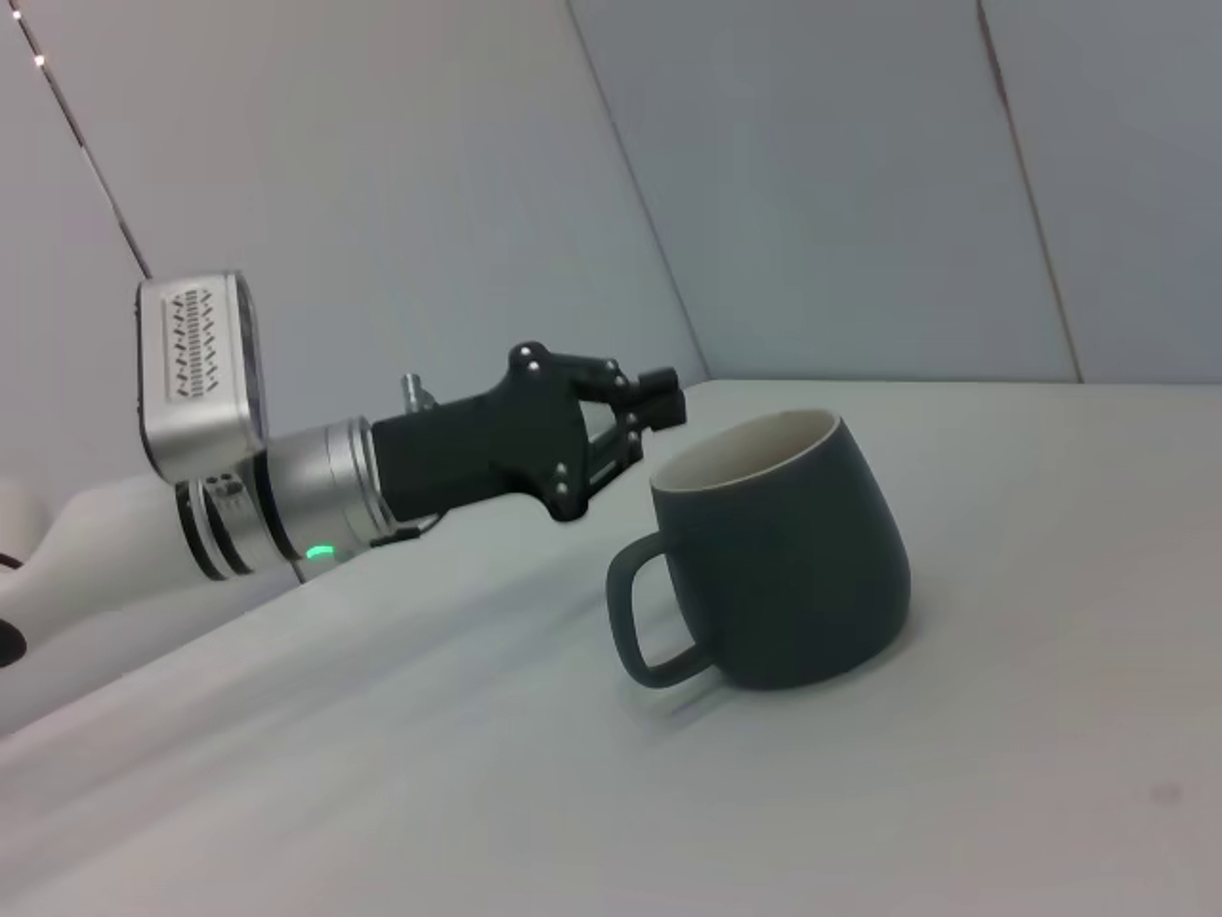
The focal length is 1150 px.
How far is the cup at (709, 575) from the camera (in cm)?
47.0
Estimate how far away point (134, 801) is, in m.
0.59
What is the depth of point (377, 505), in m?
0.50
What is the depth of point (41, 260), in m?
0.77
